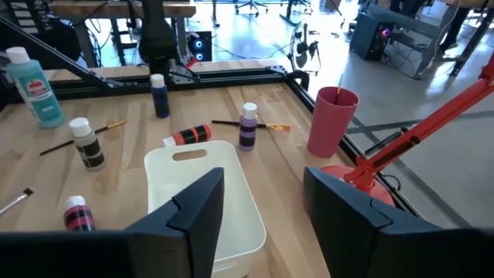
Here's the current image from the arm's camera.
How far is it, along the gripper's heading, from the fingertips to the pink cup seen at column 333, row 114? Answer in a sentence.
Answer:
The remaining forward travel before the fingers are even with the pink cup seen at column 333, row 114 is 34.0 cm.
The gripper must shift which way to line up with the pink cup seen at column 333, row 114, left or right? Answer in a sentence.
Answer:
The pink cup seen at column 333, row 114 lies to the gripper's right.
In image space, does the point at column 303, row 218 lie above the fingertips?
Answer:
No.
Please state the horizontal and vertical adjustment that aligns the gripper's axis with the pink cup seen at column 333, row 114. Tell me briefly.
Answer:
It's 14.7 cm to the right and 6.6 cm down.
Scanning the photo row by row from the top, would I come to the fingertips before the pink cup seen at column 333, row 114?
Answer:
No.
